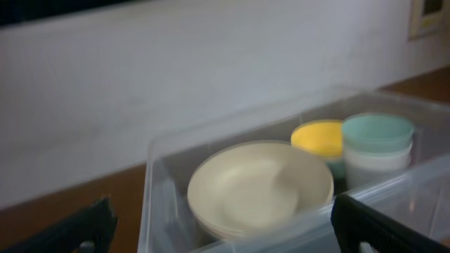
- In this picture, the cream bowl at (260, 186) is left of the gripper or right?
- The answer is right.
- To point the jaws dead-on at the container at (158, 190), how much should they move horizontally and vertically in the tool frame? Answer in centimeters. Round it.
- To center the container at (158, 190) on the tool axis, the gripper moves 8 centimeters to the left and 13 centimeters down.
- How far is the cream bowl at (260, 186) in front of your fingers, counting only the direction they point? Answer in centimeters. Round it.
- Around 23 centimeters to go.
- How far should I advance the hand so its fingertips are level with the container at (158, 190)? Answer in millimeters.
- Looks like 152 millimeters.
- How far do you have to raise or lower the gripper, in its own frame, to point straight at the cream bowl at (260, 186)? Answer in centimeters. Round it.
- The up/down offset of the cream bowl at (260, 186) from the tool axis, in the tool frame, is 18 centimeters down.
